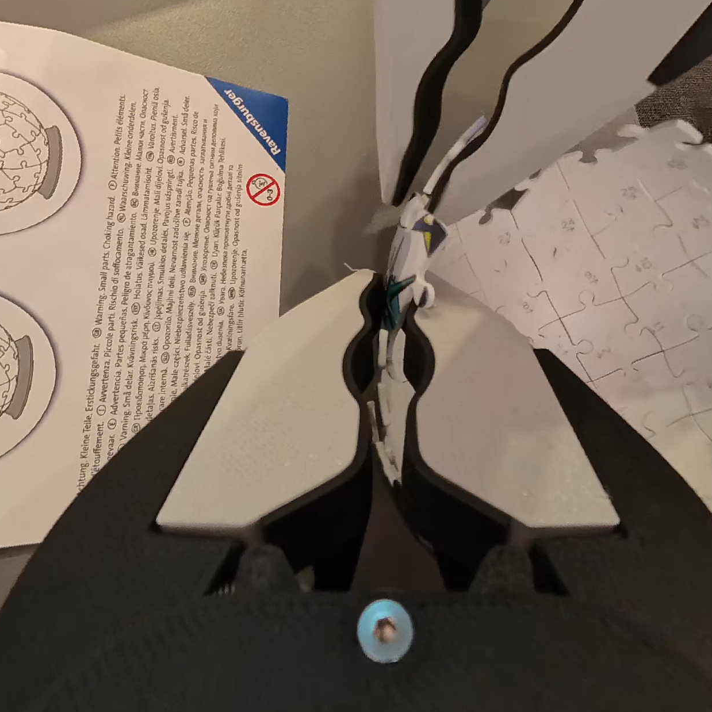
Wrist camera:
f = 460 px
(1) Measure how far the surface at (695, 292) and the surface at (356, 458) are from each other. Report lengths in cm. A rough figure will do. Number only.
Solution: 14
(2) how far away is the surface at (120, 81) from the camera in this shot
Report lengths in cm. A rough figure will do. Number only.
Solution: 15
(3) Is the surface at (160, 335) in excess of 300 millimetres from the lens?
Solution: no
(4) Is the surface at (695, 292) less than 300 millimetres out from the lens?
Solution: yes
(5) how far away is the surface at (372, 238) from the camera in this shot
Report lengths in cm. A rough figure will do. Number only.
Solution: 18
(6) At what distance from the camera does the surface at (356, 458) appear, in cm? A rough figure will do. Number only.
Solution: 7
